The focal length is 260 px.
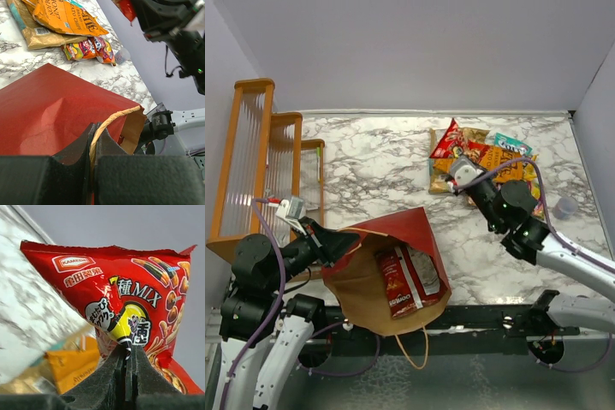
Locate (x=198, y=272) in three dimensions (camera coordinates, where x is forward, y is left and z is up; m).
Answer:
(0.561, -0.218, 0.079)

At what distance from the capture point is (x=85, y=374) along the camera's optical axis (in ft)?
1.371

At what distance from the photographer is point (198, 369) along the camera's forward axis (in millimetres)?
658

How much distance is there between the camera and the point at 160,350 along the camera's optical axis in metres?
0.157

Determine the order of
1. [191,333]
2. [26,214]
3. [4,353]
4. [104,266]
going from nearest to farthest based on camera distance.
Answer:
[104,266], [4,353], [191,333], [26,214]

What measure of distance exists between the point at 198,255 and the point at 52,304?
1.106 feet

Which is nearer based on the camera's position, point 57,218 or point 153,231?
point 153,231

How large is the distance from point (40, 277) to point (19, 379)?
0.890 ft

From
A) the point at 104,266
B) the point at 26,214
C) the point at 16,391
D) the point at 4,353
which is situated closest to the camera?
the point at 104,266

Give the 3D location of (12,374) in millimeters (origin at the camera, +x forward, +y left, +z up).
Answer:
(428, 142, -107)

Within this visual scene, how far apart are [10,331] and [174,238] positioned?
38.4 centimetres

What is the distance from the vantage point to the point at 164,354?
16.8cm

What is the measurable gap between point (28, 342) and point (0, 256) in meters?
0.207

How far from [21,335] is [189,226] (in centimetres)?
40.3

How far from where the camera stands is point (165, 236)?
0.566m

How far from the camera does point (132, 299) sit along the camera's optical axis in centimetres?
14.0

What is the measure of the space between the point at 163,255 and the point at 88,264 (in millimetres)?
49

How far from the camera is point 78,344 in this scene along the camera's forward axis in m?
0.492

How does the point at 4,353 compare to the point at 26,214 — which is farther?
the point at 26,214

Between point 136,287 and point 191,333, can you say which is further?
point 191,333

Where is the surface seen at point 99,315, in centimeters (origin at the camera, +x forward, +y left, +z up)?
(13.2, 0.1, -0.4)

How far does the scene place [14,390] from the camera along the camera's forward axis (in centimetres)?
38.0

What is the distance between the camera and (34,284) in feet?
1.889
